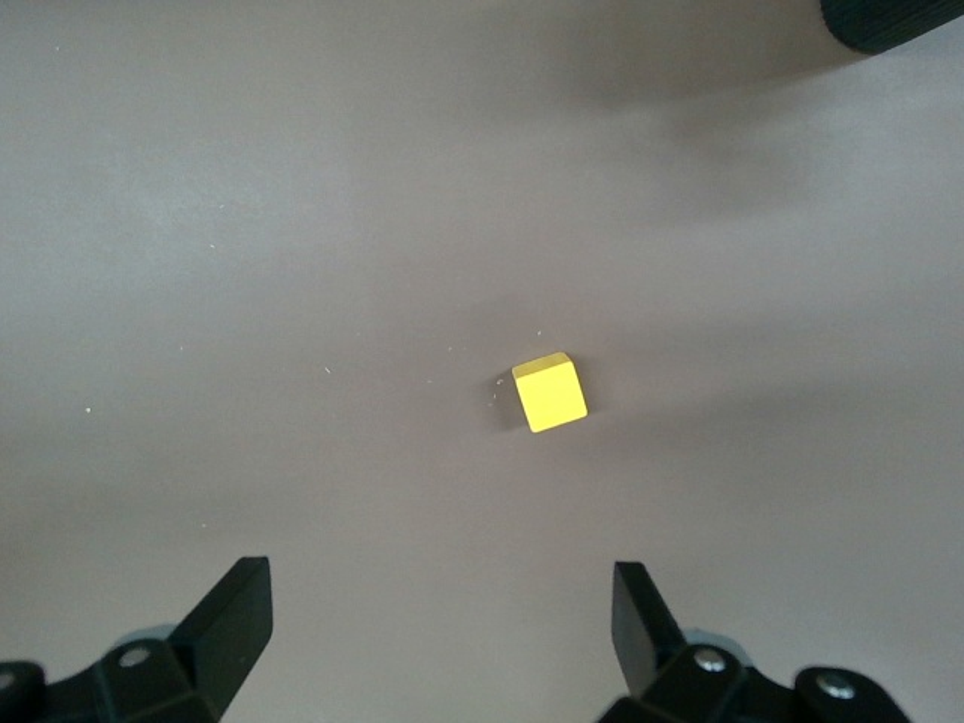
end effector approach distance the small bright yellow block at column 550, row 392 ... 316 millimetres.
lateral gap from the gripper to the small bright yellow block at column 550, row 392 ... Right: 67 millimetres.
